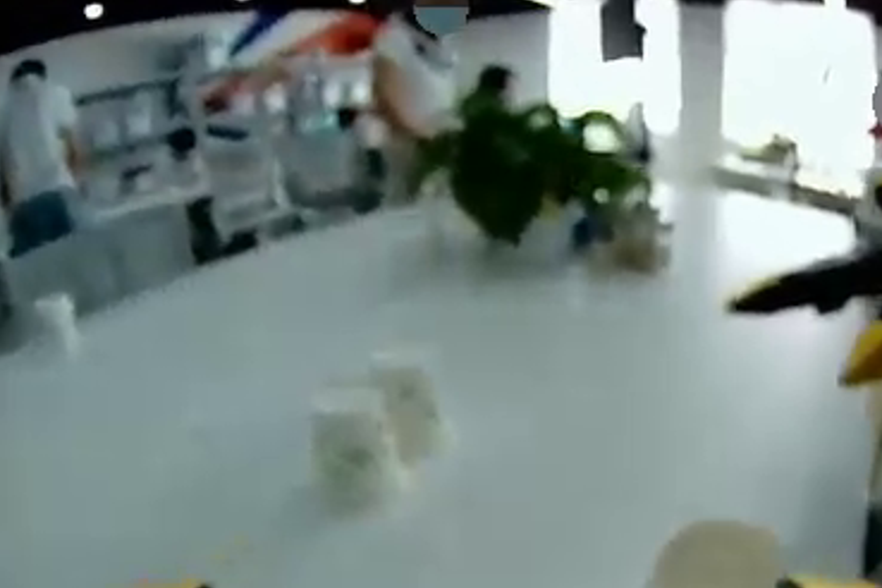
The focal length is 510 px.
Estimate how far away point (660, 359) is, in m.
0.567
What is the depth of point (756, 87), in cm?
420.7
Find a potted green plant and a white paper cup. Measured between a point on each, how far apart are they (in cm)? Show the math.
Potted green plant: at (517, 166), depth ≈ 72.1 cm
White paper cup: at (400, 376), depth ≈ 39.3 cm
Difference in the image plane ≈ 33.2 cm
Depth difference = 72.1 − 39.3 = 32.8 cm
Straight-line distance = √(difference in the image plane² + depth difference²) = √(33.2² + 32.8²) = 46.7 cm
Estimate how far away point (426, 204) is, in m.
0.904
